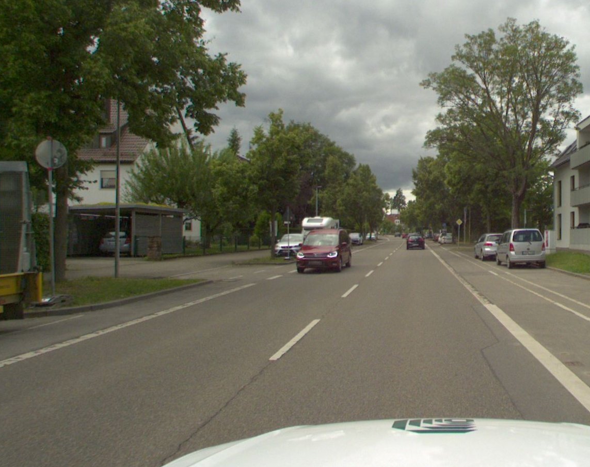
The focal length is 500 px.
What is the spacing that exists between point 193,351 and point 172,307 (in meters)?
4.87

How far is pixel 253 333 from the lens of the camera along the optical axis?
8392 millimetres

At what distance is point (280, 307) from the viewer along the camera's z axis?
11.1 metres

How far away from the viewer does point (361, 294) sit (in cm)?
1272

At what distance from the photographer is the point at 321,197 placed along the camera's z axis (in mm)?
53473

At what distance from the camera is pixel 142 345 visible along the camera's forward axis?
7916mm

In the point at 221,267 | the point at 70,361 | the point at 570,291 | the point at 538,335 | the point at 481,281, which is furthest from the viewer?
the point at 221,267

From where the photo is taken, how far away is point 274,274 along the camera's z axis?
20239 mm

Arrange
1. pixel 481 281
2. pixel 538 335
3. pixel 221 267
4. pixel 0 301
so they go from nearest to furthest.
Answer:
pixel 538 335 < pixel 0 301 < pixel 481 281 < pixel 221 267

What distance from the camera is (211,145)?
35.4 m

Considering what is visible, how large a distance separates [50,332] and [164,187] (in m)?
24.3

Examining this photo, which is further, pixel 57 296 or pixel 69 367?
pixel 57 296

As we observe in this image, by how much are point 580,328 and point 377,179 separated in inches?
2701

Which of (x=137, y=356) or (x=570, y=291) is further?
(x=570, y=291)

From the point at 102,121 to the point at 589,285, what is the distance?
51.0 ft

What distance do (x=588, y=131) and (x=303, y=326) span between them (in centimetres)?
3419

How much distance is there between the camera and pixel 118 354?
24.5 feet

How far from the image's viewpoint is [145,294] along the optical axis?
1403 cm

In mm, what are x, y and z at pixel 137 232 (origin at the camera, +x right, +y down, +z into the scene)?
(-7666, -66, 28945)

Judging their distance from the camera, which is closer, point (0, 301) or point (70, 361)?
point (70, 361)

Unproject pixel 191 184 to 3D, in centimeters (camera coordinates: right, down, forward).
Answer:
(-593, -298, 3388)

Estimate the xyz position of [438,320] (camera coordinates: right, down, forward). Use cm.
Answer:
(253, 152, 851)

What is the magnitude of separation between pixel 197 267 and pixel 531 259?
49.4ft
